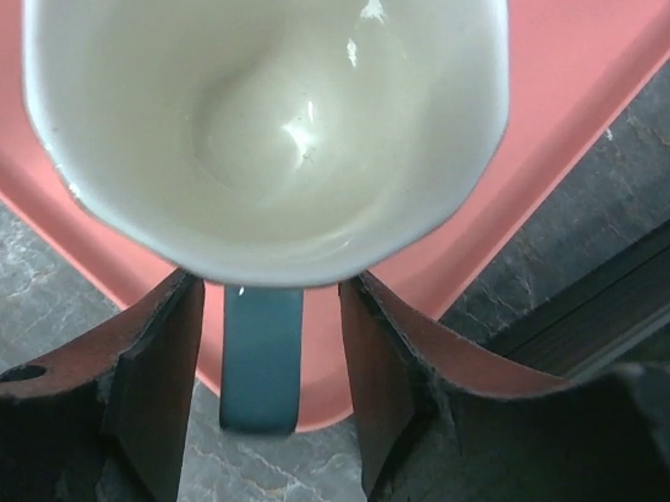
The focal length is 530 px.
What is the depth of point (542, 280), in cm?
21.0
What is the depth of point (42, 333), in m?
0.195
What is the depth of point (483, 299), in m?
0.208
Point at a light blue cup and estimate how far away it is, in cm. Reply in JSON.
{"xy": [234, 27], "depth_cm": 11.6}
